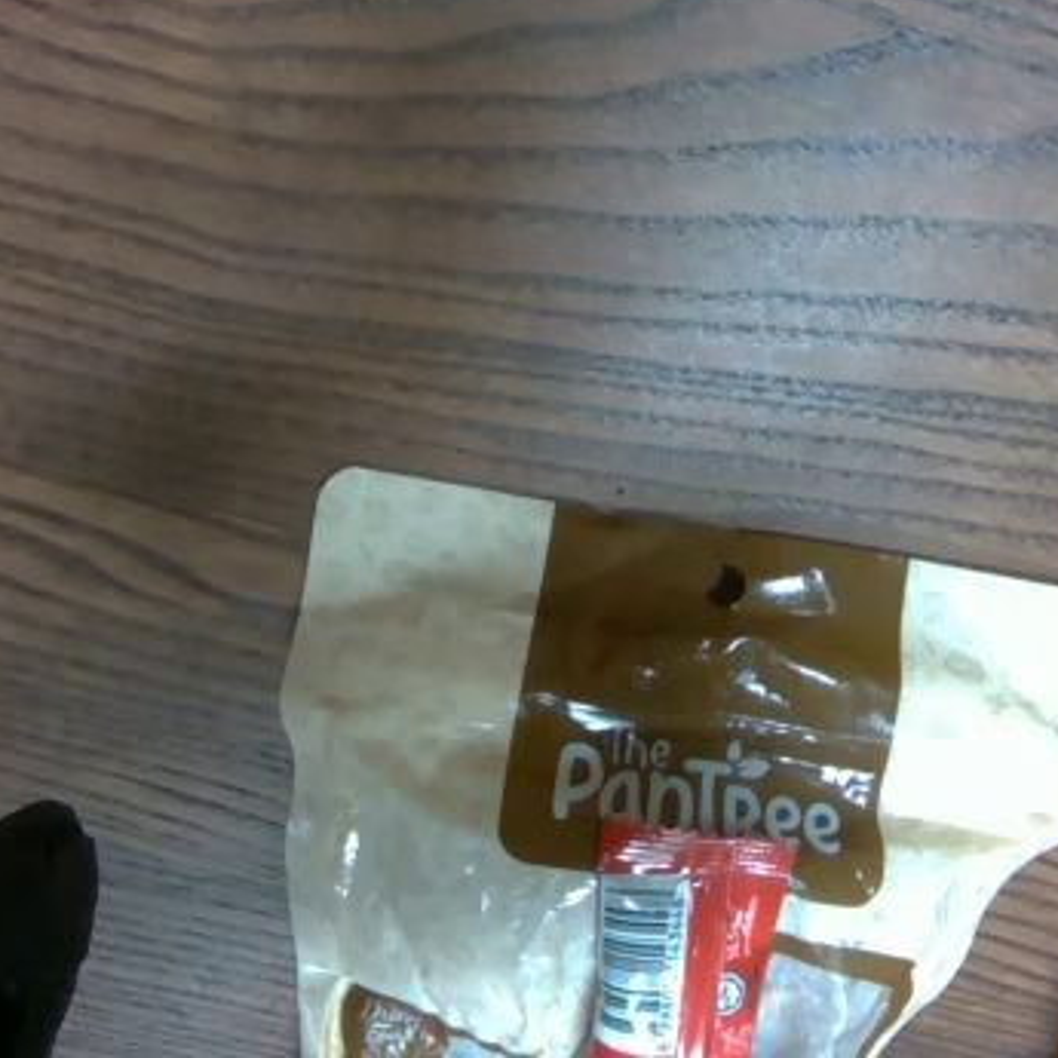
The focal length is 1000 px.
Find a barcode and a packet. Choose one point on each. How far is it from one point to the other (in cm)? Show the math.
Barcode: pixel (642, 903), depth ≈ 17.2 cm
Packet: pixel (565, 670), depth ≈ 18.0 cm
Gap across the image ≈ 4.1 cm
Depth gap = 18.0 - 17.2 = 0.8 cm
Total distance = √(gap across the image² + depth gap²) = √(4.1² + 0.8²) = 4.2 cm
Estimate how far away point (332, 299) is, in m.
0.18
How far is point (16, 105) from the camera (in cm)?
17.0
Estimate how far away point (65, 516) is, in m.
0.18
